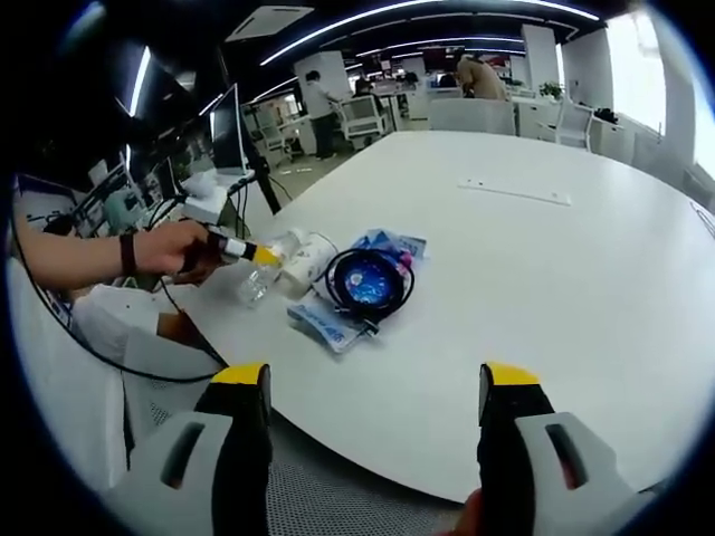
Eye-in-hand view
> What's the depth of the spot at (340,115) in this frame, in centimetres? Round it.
274 cm.
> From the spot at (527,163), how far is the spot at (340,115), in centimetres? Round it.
287 cm.
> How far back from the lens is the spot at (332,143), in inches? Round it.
136 in.
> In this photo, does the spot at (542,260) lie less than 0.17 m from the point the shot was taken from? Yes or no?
No.
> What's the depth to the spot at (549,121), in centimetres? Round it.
183 cm.
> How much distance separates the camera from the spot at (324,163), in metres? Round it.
3.43 m.
